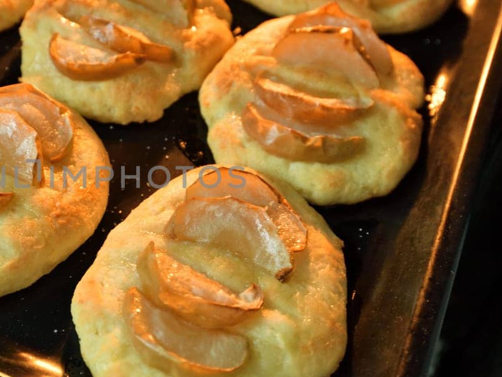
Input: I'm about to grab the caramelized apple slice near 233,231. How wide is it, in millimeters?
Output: The caramelized apple slice near 233,231: about 21 mm.
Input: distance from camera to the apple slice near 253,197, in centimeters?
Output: 49.9 cm.
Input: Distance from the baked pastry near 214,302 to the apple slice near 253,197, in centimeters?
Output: Approximately 6.2 cm.
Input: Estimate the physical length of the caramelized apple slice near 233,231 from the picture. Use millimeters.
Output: About 49 mm, I think.
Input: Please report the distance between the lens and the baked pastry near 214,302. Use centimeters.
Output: The depth is 45.5 cm.
